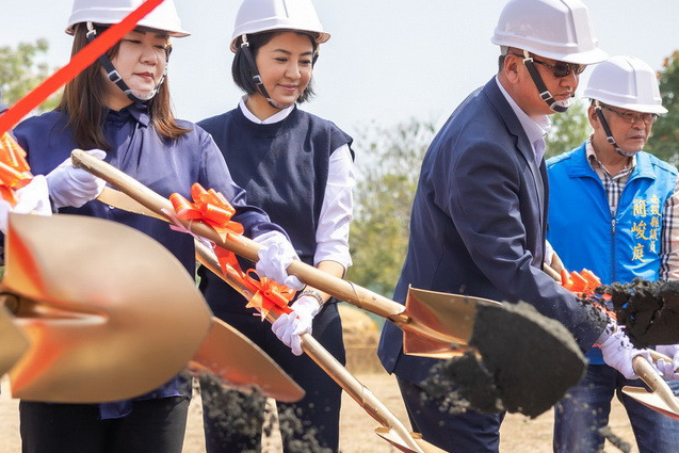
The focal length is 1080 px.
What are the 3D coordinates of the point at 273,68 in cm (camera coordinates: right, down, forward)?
(-22, -52, 358)

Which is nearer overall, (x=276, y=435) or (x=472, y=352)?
(x=472, y=352)

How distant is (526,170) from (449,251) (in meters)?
0.32

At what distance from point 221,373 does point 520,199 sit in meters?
1.21

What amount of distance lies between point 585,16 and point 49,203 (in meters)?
1.67

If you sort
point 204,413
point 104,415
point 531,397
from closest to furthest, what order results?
point 531,397
point 104,415
point 204,413

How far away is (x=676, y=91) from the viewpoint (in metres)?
11.9

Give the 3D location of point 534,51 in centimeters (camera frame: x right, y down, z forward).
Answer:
(58, -52, 316)

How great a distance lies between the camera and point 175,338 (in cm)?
180

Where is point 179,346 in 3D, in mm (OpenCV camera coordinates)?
(-264, 200, 1803)

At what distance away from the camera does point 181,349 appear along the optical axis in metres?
1.80

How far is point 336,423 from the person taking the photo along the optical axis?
11.3 feet

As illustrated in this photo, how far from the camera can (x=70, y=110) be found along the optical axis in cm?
279

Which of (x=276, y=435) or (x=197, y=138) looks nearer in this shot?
(x=197, y=138)

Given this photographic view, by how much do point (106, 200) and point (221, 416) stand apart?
2.26 feet

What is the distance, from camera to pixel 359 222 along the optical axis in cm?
1975

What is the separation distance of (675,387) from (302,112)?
1.62 meters

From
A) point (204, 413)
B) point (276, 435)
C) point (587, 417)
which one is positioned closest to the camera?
point (204, 413)

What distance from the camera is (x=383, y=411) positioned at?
9.44 ft

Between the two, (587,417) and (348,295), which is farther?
(587,417)

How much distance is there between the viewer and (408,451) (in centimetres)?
277

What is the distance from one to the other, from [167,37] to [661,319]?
1.56 meters

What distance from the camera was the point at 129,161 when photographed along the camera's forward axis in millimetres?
2780
